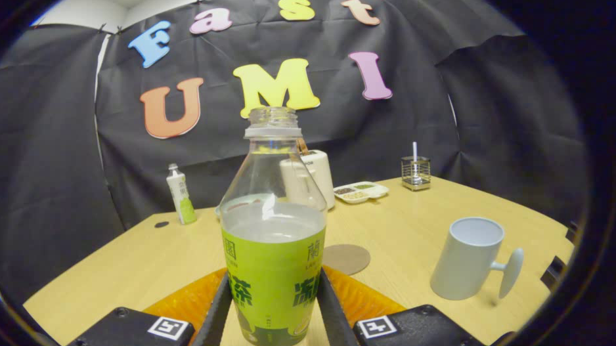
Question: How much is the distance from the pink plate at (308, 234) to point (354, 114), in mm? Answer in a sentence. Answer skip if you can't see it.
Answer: skip

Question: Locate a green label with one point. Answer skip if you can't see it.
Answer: (274, 274)

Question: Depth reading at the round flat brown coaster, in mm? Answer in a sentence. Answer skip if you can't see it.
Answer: The camera is 304 mm from the round flat brown coaster.

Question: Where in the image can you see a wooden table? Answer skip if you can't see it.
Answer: (126, 274)

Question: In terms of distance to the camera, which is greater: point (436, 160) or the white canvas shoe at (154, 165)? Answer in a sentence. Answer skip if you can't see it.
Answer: skip

